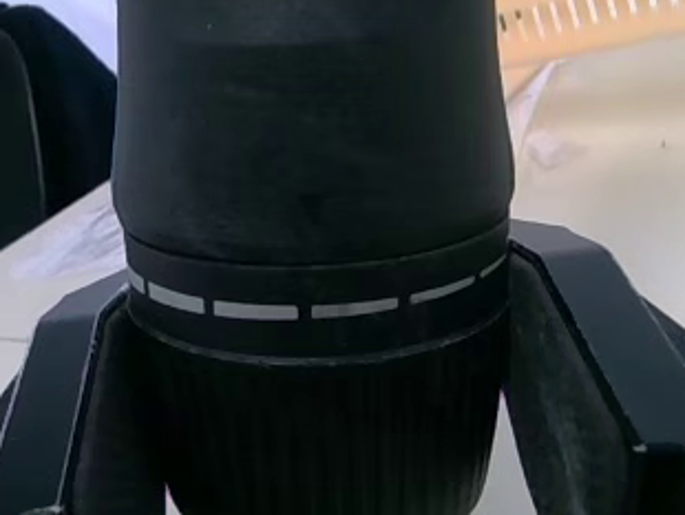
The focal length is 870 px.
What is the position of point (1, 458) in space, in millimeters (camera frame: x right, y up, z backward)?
(-26, -15, -64)

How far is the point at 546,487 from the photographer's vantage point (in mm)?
82

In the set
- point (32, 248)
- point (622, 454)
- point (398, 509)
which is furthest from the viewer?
point (32, 248)

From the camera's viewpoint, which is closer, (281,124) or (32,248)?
(281,124)

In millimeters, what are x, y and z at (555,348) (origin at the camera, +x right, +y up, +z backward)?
(18, -8, -76)

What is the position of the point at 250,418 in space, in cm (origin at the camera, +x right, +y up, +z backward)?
(-0.8, -1.4, -7.7)

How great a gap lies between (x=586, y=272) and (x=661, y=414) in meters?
0.018

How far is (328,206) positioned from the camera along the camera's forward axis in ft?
0.226

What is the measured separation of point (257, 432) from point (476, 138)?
1.25 inches

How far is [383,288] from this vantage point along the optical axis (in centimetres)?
7.1

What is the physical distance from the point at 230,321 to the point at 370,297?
0.039 ft

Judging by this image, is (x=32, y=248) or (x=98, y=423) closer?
(x=98, y=423)

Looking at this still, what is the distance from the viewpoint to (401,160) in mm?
69

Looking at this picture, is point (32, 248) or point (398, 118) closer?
point (398, 118)

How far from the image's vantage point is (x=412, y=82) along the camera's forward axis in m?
0.068

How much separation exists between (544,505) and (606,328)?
0.066 feet

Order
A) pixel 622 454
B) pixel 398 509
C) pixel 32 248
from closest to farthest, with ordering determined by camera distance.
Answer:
pixel 622 454
pixel 398 509
pixel 32 248

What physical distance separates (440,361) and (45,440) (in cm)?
3.4

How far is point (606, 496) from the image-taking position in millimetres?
67

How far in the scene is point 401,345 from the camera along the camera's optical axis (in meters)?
0.074

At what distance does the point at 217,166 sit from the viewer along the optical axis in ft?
0.229

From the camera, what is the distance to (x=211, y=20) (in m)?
0.067
